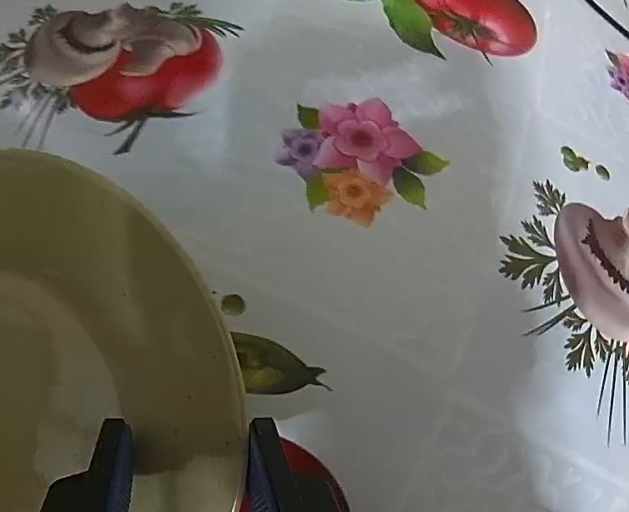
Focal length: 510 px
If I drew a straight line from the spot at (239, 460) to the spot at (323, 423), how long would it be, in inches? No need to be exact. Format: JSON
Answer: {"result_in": 2}
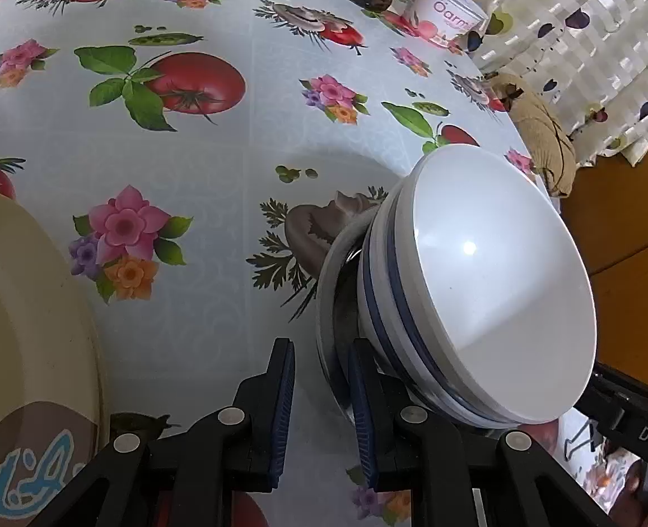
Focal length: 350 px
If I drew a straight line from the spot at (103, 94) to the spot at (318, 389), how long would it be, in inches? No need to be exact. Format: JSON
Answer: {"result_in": 8}
